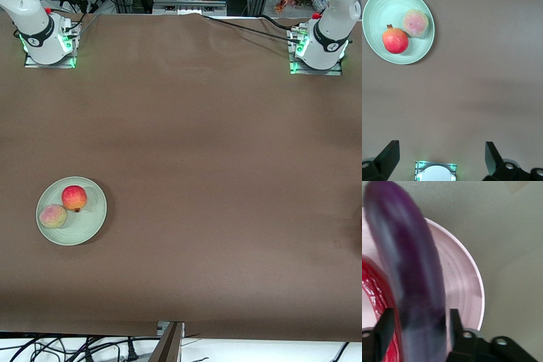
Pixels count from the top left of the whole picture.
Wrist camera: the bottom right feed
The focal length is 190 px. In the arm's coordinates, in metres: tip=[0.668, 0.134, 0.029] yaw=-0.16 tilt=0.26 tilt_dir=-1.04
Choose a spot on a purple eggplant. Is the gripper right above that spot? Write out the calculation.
Purple eggplant: at (405, 269)
Going straight down, the gripper lands at: (421, 318)
Error right in the picture ~ -0.011 m
Error up in the picture ~ 0.051 m
Picture right, in the arm's axes = (cos(yaw), sin(yaw)) = (cos(-0.16), sin(-0.16)) = (0.987, -0.159)
Picture up, in the arm's axes = (-sin(yaw), cos(yaw)) = (0.159, 0.987)
Move = error right * picture right + error up * picture up = -0.011 * (0.987, -0.159) + 0.051 * (0.159, 0.987) = (-0.003, 0.052) m
New position = tip + move = (0.668, 0.134) + (-0.003, 0.052) = (0.665, 0.186) m
Distance to move = sqrt((-0.003)**2 + 0.052**2) = 0.052 m
Lined up (within 0.02 m)? 0.052 >= 0.02, so no
